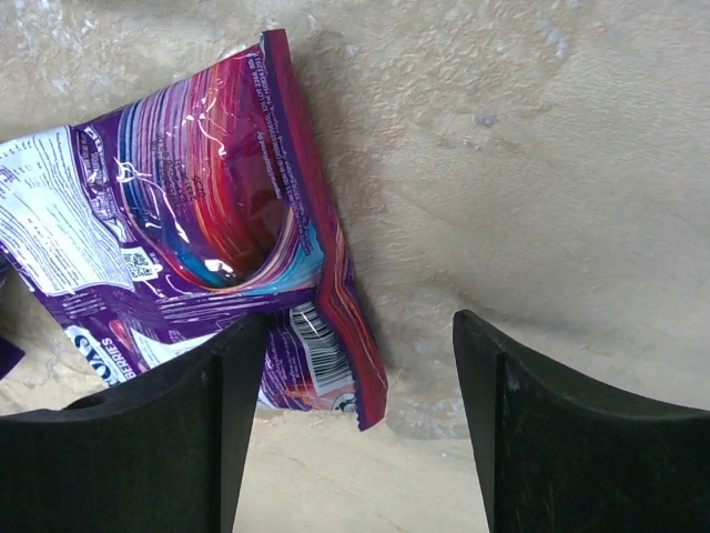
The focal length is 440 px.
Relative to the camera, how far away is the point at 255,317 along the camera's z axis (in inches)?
5.36

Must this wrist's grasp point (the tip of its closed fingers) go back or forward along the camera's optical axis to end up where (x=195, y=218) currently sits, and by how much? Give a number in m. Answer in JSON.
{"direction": "back", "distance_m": 0.022}

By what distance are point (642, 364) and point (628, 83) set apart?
3.58 inches

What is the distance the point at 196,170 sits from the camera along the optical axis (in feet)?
0.400

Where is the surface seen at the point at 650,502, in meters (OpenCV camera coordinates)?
(0.036, 0.029, 0.053)

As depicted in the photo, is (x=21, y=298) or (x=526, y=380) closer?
(x=526, y=380)

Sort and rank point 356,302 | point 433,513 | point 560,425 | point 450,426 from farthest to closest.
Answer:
point 433,513
point 450,426
point 356,302
point 560,425

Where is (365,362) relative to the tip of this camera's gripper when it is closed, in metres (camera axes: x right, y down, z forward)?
(0.002, 0.016, 0.006)

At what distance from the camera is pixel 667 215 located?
120mm

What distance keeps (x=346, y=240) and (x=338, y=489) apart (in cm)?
15.1

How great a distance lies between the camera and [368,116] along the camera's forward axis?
13.0cm

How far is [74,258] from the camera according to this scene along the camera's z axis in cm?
15.9

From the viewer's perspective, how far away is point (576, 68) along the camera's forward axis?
0.357 feet

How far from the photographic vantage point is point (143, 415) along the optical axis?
0.067 metres

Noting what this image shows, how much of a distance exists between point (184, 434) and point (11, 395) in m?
0.299

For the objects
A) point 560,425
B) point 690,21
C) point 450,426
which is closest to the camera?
point 560,425

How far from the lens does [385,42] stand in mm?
118

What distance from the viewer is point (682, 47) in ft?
0.331

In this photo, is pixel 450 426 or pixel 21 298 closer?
pixel 450 426

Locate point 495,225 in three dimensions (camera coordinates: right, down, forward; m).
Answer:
(0.041, -0.014, 0.136)

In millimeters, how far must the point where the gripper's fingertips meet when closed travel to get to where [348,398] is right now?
29

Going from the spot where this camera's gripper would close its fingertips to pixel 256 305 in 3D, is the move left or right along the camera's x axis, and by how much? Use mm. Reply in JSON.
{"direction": "left", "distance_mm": 32}

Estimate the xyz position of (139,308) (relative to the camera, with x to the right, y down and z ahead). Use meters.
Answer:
(-0.081, 0.013, 0.156)

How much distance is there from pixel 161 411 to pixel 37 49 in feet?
0.496

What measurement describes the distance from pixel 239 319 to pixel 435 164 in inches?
3.04

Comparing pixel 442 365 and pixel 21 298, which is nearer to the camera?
pixel 442 365

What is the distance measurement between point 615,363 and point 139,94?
18.7cm
